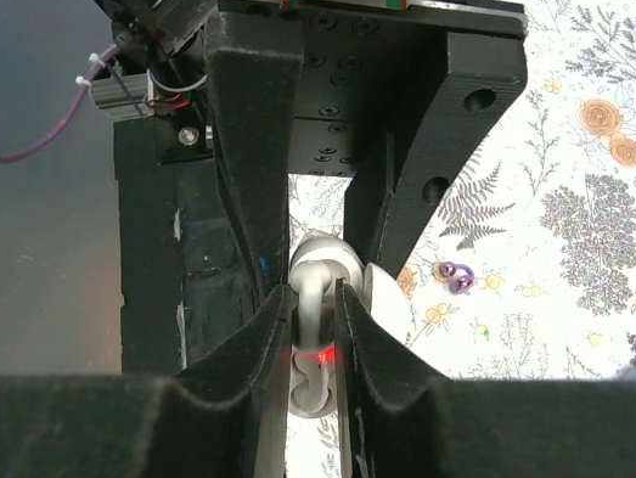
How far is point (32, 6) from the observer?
0.528 meters

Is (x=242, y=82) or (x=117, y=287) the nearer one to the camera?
(x=242, y=82)

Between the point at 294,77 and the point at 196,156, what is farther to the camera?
the point at 196,156

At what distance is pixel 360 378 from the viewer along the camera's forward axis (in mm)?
79

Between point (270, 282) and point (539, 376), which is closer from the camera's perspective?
point (270, 282)

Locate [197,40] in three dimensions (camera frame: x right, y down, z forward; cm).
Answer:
(-11.0, -18.1, 43.2)

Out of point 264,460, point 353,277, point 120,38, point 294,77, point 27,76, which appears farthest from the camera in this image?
point 27,76

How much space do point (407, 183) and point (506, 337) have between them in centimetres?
31.1

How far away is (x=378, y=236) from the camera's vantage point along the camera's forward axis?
151mm

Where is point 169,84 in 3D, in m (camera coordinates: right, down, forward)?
(-0.143, -0.149, 0.457)

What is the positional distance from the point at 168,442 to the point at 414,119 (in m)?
0.110

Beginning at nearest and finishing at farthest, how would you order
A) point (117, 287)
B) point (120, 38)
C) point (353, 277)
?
point (353, 277) → point (120, 38) → point (117, 287)

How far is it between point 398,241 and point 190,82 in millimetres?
373

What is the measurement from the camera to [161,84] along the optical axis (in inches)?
18.15

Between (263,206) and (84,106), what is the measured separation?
1.421 ft

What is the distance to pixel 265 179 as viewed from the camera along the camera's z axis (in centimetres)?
13.5

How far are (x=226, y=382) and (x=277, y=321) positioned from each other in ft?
0.111

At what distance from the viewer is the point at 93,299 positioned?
1.413 ft

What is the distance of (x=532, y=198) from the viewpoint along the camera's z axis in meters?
0.435

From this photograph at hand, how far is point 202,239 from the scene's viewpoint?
442mm

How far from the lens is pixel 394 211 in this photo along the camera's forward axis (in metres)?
0.145

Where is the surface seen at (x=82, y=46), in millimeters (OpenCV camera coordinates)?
(-255, -208, 510)

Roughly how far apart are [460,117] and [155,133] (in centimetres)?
40.5
